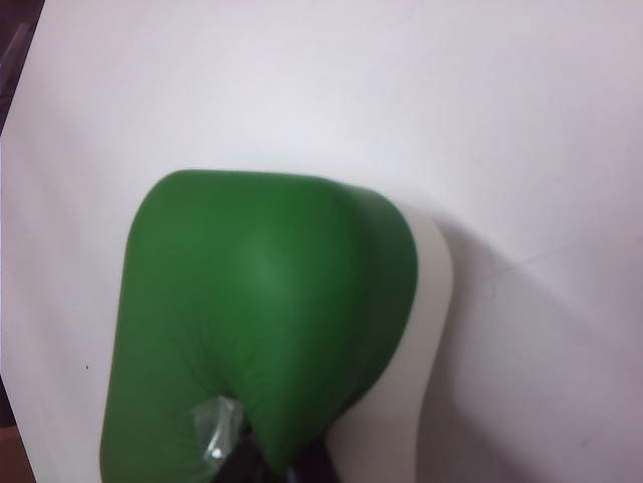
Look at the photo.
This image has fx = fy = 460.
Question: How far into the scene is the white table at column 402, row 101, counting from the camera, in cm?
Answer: 14.6 cm

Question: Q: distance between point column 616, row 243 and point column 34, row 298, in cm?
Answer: 31.8 cm

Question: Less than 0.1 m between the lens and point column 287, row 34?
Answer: No

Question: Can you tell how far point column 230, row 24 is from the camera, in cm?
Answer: 20.1 cm

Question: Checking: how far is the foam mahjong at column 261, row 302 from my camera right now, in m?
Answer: 0.092 m

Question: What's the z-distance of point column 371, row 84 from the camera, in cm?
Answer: 15.4 cm

